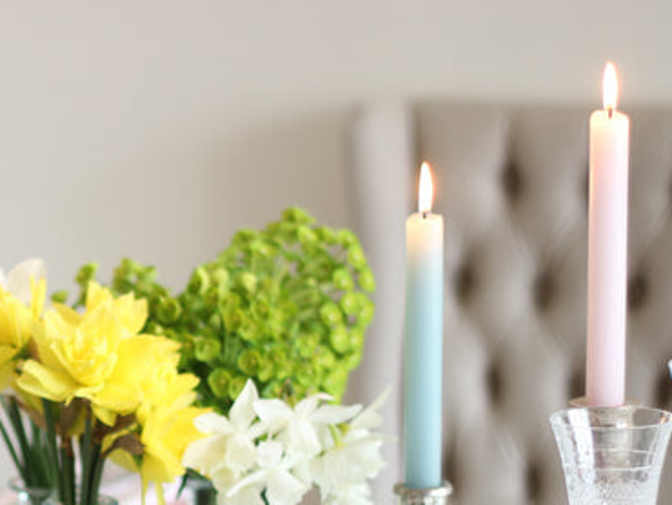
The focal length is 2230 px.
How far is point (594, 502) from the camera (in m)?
1.28
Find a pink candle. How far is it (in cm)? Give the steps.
Position in the image: (607, 249)
Endpoints: (603, 405), (611, 64)
Span in the image = sqrt((611 - 603)^2 + (405 - 64)^2) = 341 px
Physical span: about 21.0 cm
Distance = focal length * physical span / span in the image = 2230 * 21.0 / 341 = 137.3 cm
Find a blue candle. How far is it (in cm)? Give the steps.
Position in the image: (422, 346)
Endpoints: (422, 487), (425, 164)
Span in the image = sqrt((425 - 422)^2 + (487 - 164)^2) = 323 px
Physical span: about 20.8 cm
Distance = focal length * physical span / span in the image = 2230 * 20.8 / 323 = 143.6 cm
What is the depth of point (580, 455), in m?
1.30
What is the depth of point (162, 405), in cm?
142.3
